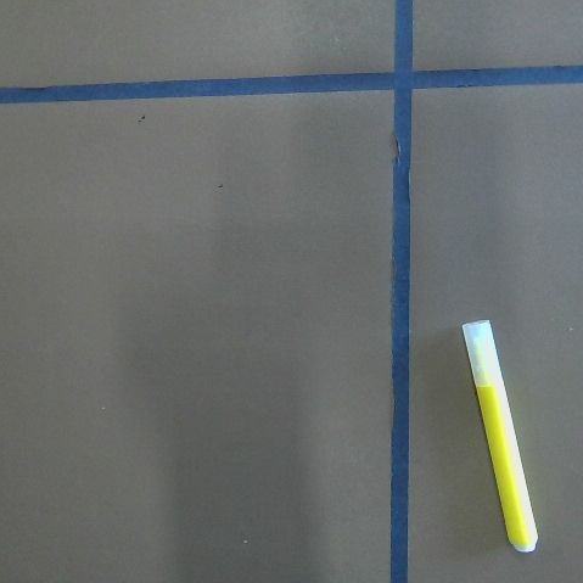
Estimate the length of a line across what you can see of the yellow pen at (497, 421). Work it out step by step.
Physical span ~ 13.7 cm
Edge pixels: (476, 321), (526, 552)
Apparent span = sqrt((526 - 476)**2 + (552 - 321)**2) = 236 px
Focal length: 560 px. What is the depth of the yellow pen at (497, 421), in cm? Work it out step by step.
Distance from the camera = focal length * physical span / apparent span = 560 * 13.7 / 236 = 32.5 cm
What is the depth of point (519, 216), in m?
0.328
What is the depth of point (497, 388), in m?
0.326
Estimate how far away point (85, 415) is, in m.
0.358
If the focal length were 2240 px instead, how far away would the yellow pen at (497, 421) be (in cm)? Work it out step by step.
Distance from the camera = focal length * physical span / apparent span = 2240 * 13.7 / 236 = 130.0 cm
